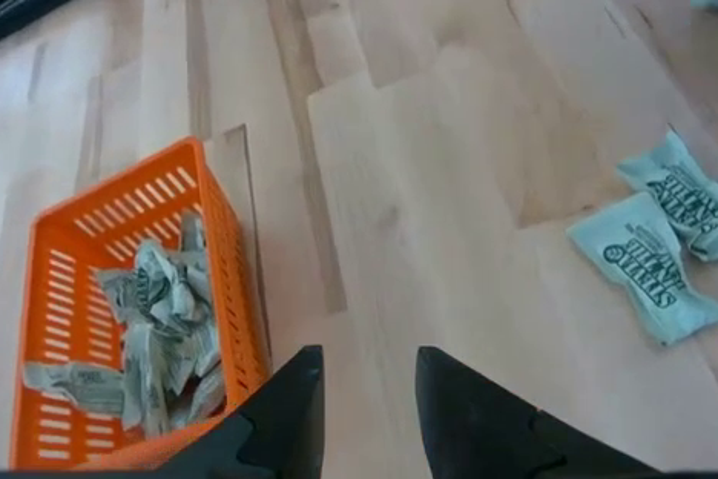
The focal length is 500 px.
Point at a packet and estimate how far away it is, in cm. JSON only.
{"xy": [623, 237], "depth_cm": 20.5}
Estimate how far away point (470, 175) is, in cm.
25.1
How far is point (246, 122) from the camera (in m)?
0.330
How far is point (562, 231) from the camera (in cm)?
22.2
